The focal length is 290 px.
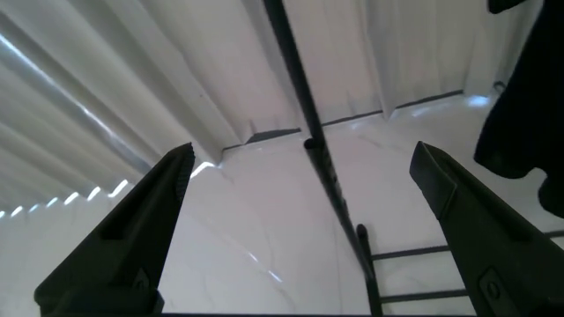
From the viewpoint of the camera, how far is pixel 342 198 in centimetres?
60.6

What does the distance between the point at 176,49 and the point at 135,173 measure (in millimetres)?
803

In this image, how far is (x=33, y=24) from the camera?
999 mm

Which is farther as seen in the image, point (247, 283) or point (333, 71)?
point (333, 71)

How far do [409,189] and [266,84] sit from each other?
0.790 metres

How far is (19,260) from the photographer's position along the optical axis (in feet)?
5.671

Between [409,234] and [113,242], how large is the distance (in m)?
1.118

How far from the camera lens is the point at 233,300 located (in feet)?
3.750

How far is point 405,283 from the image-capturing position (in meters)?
0.978

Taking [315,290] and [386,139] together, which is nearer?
[315,290]

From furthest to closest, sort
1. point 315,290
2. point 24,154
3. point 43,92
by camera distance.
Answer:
point 24,154 > point 43,92 > point 315,290

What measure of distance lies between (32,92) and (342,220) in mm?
1392

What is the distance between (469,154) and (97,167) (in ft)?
6.304

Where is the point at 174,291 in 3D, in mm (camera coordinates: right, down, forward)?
(-470, 580, 1254)

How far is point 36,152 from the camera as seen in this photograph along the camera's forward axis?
1553mm

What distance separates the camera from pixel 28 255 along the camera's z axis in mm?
1725

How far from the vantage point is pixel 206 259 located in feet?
4.265

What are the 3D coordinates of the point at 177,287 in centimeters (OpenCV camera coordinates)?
(-45.7, 56.4, 126.2)

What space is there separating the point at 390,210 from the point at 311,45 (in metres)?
0.758

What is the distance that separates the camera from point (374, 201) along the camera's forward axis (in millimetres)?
1199

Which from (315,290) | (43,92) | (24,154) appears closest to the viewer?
(315,290)

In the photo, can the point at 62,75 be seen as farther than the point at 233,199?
No

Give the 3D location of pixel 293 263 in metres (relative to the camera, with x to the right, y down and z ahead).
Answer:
(0.052, 0.417, 1.154)
